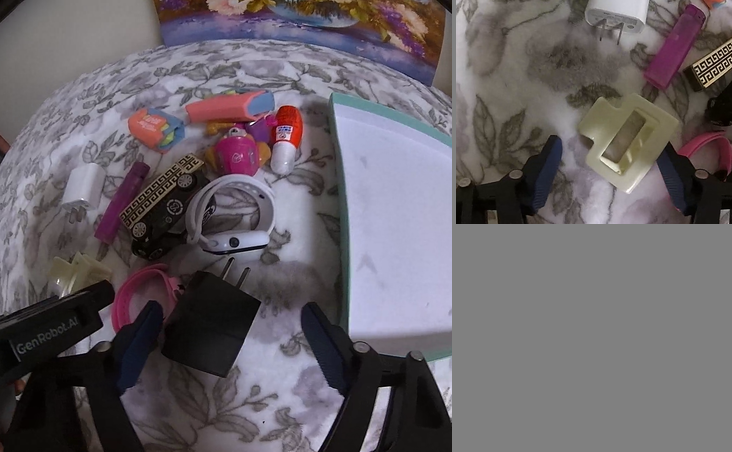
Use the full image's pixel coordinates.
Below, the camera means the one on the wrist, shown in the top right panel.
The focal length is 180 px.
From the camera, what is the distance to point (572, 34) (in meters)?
0.128

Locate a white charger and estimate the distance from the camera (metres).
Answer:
[619,0], 0.103 metres

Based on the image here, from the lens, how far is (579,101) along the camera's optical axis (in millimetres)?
126

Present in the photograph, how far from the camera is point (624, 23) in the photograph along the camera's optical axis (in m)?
0.113

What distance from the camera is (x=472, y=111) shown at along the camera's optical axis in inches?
5.03

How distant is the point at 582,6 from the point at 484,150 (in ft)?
0.462

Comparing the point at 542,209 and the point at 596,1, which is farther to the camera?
the point at 542,209

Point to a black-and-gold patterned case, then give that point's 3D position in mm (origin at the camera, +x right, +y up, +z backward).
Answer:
[720,65], at (95, 33, -110)

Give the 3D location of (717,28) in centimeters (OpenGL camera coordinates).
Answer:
(11.2, 7.3, -12.5)

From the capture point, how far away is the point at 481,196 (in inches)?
2.60

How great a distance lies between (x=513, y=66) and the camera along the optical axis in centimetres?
12.8

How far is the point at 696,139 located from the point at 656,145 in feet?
0.134

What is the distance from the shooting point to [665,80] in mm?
117

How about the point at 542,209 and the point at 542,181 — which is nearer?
the point at 542,181

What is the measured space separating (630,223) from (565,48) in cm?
14.3

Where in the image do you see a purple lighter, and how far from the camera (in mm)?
(675, 44), 117 mm

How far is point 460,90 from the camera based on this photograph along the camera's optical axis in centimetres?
12.8

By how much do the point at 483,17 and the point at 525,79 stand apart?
0.261 feet

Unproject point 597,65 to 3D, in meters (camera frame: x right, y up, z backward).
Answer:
(0.002, 0.033, -0.127)
